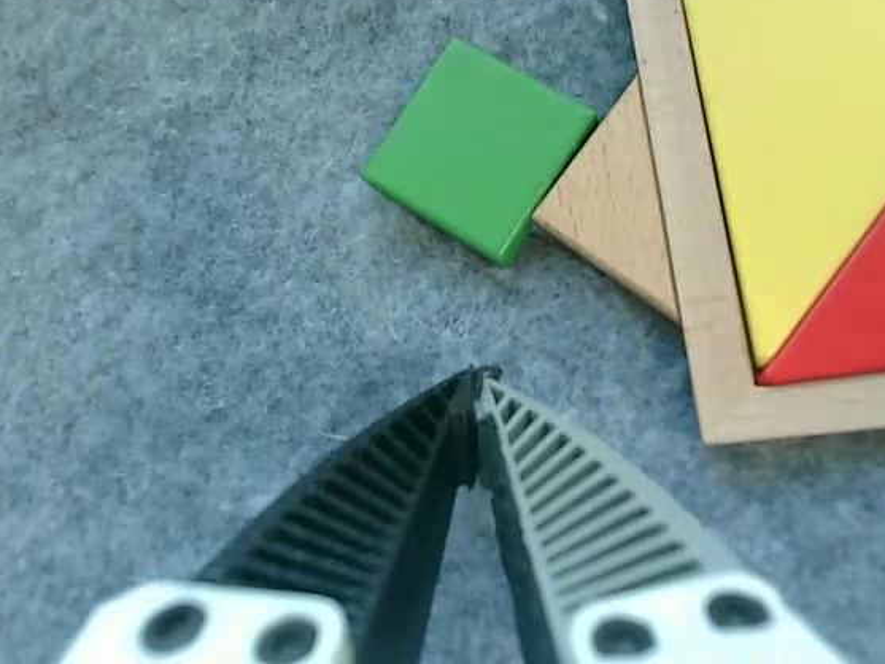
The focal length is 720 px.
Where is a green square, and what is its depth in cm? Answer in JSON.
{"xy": [480, 148], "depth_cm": 14.0}
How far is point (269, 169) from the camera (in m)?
0.166
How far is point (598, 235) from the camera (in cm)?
13.3
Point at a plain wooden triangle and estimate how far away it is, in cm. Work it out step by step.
Location: (614, 204)
Opposite edges: (536, 221), (658, 200)
Size in pixels = sqrt((658 - 536)^2 + (221 - 200)^2) = 124 px
Actual size: about 2.3 cm
Distance = focal length * actual size / size in pixels = 720 * 2.3 / 124 = 13.4 cm
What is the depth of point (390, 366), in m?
0.149
